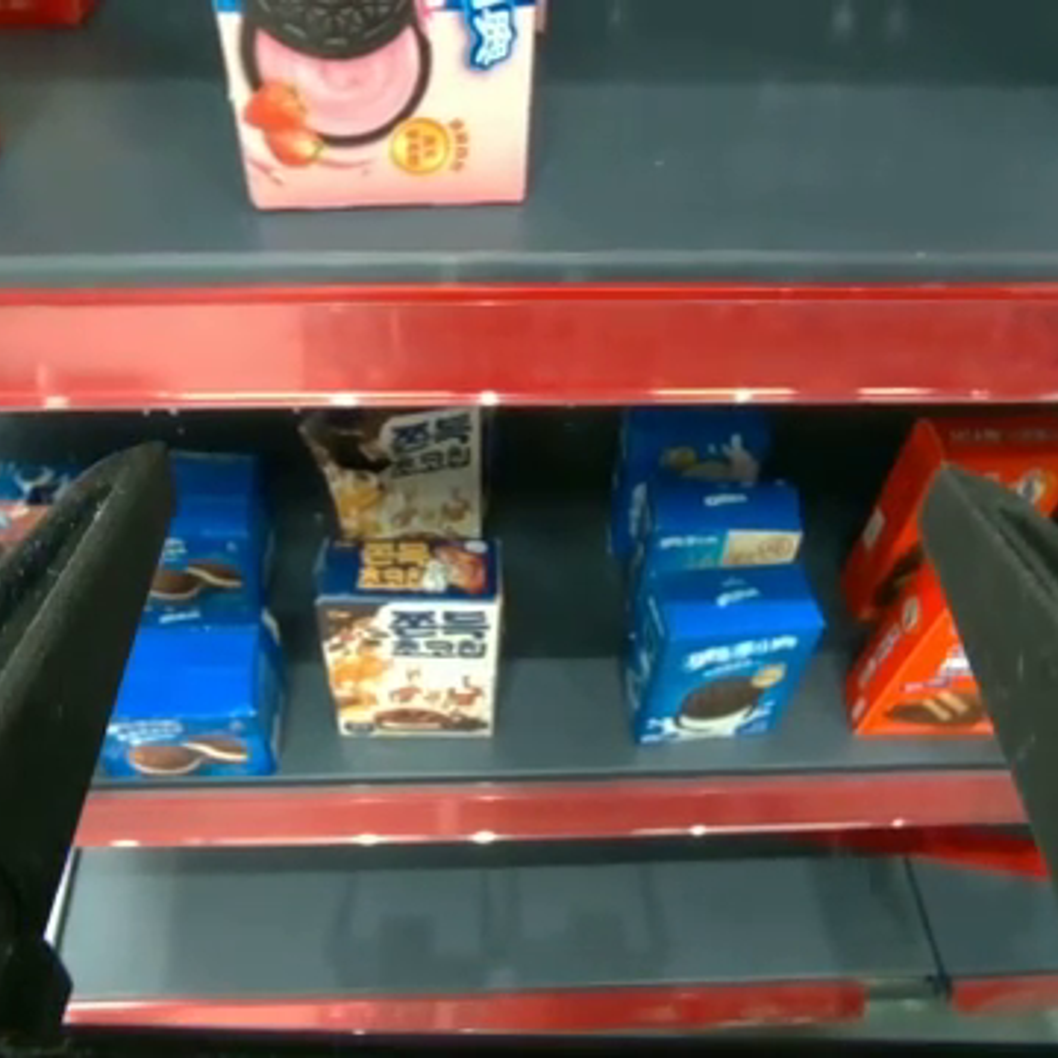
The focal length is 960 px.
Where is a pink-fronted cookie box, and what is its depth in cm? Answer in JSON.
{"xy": [383, 86], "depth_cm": 29.8}
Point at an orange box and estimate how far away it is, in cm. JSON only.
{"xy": [1021, 451], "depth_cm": 59.7}
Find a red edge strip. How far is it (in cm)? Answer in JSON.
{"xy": [812, 1000], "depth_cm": 97.5}
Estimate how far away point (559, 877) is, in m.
1.002
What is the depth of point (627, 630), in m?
0.685
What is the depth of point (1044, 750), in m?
0.110
